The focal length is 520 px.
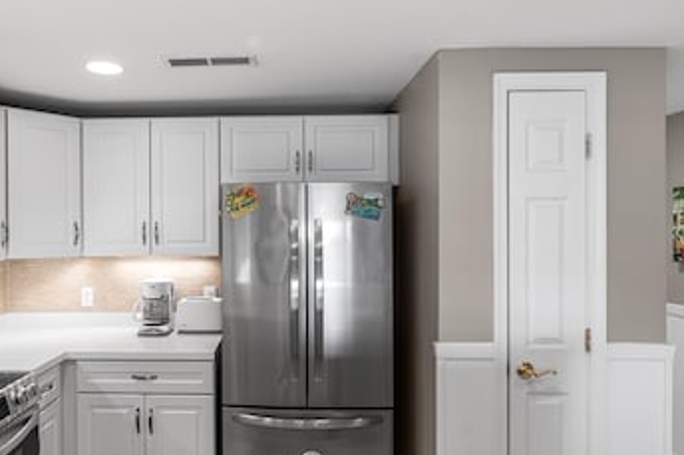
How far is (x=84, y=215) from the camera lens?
291 cm

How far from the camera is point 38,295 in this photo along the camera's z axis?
3041 mm

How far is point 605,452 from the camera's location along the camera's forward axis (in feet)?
7.86

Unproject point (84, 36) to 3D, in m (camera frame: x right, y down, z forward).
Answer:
(-1.05, -0.77, 1.98)

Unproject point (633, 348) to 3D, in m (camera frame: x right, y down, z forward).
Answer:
(1.21, 0.52, 2.42)

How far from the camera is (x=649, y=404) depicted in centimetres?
243

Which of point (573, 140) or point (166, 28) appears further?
point (573, 140)

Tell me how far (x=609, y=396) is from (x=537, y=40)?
1.54 metres

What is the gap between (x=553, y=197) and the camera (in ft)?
7.87

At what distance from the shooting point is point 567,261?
2.39 meters

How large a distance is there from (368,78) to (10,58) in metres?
1.72

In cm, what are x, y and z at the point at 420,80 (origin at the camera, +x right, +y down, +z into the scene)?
(36, -72, 265)

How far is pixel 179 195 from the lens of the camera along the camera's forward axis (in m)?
2.98

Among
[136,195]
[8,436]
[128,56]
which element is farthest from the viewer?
[136,195]

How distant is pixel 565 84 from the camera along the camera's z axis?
2.41 m

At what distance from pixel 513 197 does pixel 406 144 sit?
2.43 feet

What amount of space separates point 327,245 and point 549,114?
1138mm

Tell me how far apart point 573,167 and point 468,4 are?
2.92ft

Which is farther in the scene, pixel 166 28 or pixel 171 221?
pixel 171 221

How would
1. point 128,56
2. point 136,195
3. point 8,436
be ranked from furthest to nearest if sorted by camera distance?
point 136,195, point 128,56, point 8,436

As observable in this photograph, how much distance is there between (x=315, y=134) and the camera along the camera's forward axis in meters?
3.04

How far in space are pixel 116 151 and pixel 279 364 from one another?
1580 millimetres

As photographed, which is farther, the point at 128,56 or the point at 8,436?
the point at 128,56
